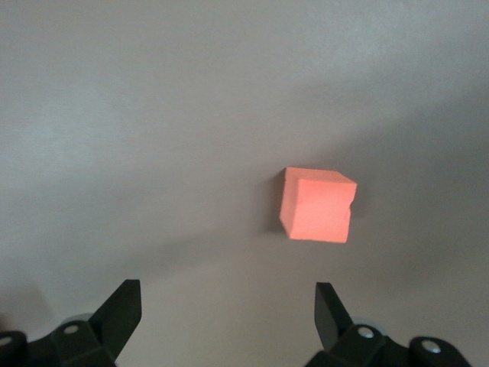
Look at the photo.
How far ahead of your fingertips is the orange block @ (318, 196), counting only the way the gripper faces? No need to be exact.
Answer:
13 centimeters
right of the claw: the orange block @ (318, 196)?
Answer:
yes
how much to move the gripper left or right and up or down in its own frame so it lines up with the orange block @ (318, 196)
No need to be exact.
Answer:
right: 8 centimeters, then up: 4 centimeters
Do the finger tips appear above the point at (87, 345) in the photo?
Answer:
yes
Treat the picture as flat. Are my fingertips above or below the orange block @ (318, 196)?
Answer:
below
